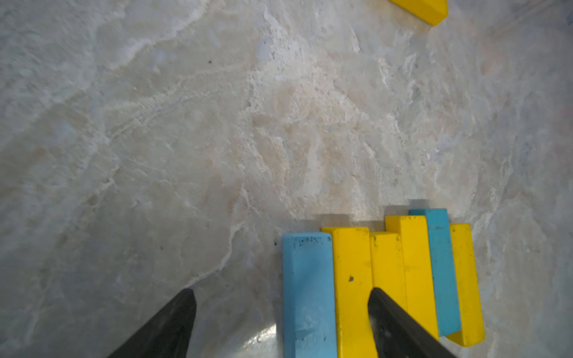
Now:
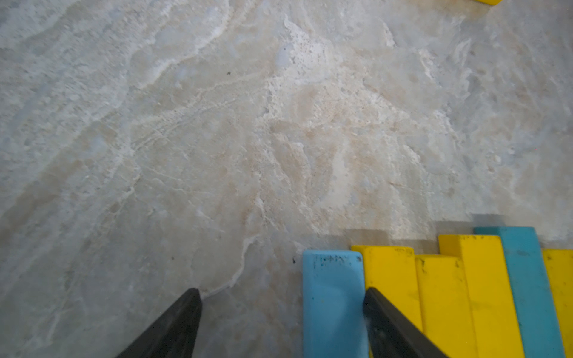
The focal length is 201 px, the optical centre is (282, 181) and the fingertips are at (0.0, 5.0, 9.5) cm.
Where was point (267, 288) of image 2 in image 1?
[252, 268]
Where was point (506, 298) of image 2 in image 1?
[426, 260]
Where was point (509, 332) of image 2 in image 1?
[426, 284]
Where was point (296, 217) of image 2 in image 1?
[277, 205]
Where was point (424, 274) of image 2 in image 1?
[375, 248]
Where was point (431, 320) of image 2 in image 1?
[378, 281]
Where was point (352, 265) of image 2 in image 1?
[324, 244]
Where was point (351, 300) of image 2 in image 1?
[323, 272]
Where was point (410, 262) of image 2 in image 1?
[366, 239]
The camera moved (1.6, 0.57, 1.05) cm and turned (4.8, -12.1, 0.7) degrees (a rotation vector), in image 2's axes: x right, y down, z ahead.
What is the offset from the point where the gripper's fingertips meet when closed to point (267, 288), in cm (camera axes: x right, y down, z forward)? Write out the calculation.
In image 1: (252, 268)
Lens distortion: small
Without the rotation = (252, 268) rotated by (-4.8, 12.1, -0.7) degrees = (296, 288)
Disparity in x = 296 - 267 = 29 px
Pixels from centre = 296 - 282 = 14 px
Depth = (focal length * move right - pixels from centre * move ahead) / disparity = (201 * 1.6 - 14 * 1.05) / 29 = (321.6 - 14.7) / 29 = 306.9 / 29 = 10.6 cm
Right of the camera: about -0.8 cm
Down from the camera: about 5.3 cm
Offset = (right, down, depth) - fingertips = (-0.8, 5.3, 10.6) - (0.0, 5.0, 9.5) = (-0.8, 0.3, 1.1) cm
If I closed now, would that point be between the fingertips? maybe
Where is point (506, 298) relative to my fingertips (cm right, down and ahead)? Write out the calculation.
In image 1: (426, 260)
Lens distortion: small
Without the rotation = (426, 260) rotated by (-4.8, 12.1, -0.7) degrees = (514, 297)
Disparity in x = 514 - 506 = 8 px, too small to triangulate
Depth: about 11.2 cm
Right of the camera: about 12.5 cm
Down from the camera: about 6.1 cm
Offset = (right, down, depth) - fingertips = (12.5, 6.1, 11.2) - (0.0, 5.0, 9.5) = (12.5, 1.1, 1.7) cm
If I closed now, would that point be between the fingertips? no
